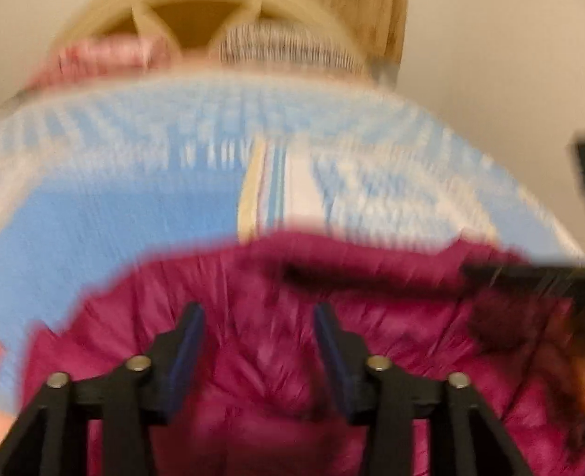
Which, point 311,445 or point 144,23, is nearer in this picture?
point 311,445

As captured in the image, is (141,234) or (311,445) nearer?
(311,445)

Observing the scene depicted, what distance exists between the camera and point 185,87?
0.613 meters

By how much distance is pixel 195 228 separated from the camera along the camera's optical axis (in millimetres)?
230

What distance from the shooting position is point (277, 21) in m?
1.100

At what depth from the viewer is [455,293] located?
0.579 feet

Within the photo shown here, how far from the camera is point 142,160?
30.5cm

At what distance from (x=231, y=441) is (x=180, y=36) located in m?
1.515

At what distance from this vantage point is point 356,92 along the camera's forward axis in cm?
81.6

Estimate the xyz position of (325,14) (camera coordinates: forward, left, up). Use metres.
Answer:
(1.110, -0.211, 1.133)

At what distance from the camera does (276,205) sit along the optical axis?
27.3 centimetres

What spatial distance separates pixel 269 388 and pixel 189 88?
699 millimetres

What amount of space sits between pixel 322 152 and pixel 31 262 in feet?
1.220

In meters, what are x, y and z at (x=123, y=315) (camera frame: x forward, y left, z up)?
(0.125, 0.087, -0.041)

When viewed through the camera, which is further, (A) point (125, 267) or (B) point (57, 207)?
(B) point (57, 207)

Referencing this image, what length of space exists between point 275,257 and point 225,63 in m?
1.108

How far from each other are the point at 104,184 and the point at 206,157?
0.129 metres

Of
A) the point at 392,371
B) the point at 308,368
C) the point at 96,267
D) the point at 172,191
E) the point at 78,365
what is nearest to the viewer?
the point at 392,371

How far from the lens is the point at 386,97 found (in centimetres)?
84.4

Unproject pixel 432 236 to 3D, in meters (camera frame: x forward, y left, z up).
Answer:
(0.279, -0.151, 0.001)

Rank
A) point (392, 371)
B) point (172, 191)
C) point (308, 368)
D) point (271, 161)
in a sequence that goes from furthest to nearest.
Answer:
point (271, 161)
point (172, 191)
point (308, 368)
point (392, 371)

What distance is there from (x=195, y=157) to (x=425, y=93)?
1778 mm

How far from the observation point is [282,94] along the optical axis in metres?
0.640
